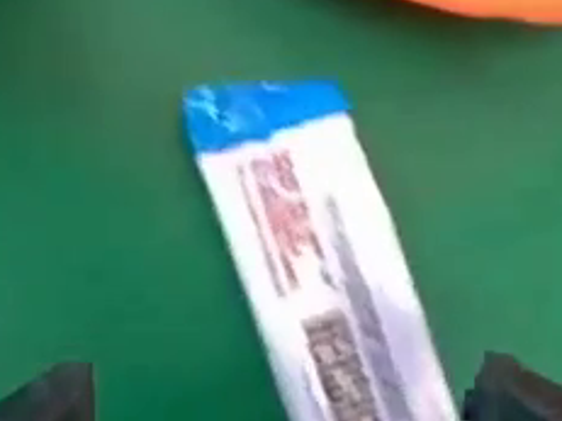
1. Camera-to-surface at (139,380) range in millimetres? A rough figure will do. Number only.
145
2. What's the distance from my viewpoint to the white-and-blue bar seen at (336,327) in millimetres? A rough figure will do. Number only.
147
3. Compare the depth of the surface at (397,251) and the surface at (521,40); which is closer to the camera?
surface at (397,251)
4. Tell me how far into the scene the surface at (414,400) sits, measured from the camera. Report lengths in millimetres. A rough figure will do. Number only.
147
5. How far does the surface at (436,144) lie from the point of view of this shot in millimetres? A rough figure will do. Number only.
167
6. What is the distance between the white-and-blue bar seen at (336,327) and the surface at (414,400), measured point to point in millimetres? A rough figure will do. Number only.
20
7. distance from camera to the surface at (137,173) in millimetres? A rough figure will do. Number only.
152
